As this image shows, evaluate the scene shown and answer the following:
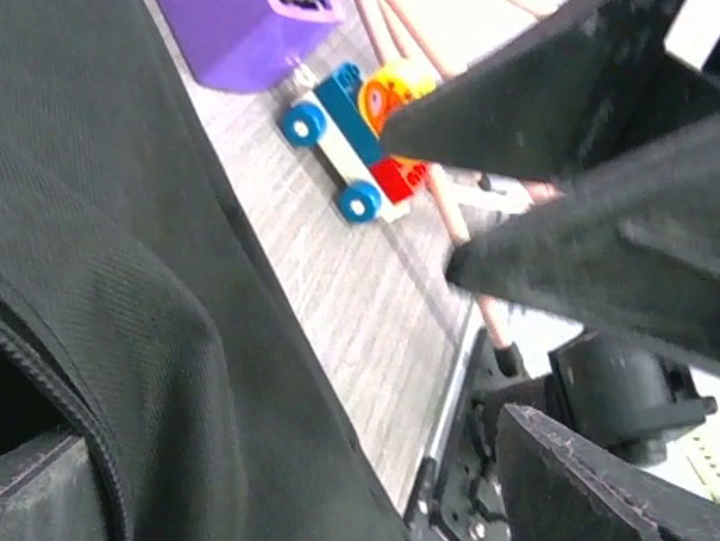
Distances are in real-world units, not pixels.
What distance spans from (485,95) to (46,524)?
17.1cm

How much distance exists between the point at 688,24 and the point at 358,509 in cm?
17.9

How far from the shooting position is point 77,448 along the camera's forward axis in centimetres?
11.3

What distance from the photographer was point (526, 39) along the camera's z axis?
221 millimetres

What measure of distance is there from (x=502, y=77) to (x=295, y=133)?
0.930 ft

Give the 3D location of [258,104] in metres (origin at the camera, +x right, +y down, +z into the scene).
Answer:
(-0.067, -0.108, 0.483)

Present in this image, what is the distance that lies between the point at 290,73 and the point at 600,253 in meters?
0.381

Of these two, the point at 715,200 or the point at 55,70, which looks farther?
the point at 55,70

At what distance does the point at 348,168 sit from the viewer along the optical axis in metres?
0.505

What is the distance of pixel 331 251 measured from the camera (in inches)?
18.99

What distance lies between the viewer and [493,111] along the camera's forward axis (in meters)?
0.225

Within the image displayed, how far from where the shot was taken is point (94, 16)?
20.6 cm

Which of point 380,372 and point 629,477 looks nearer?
point 629,477

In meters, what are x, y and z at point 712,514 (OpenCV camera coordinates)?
(0.042, 0.029, 0.086)

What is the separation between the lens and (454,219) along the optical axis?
1.770 feet

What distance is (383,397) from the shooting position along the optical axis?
46.3 cm

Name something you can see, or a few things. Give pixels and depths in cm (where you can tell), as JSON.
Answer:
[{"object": "bag", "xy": [168, 306]}, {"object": "small coloured toy car", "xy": [354, 128], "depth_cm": 48.9}]

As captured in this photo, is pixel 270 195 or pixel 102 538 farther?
pixel 270 195
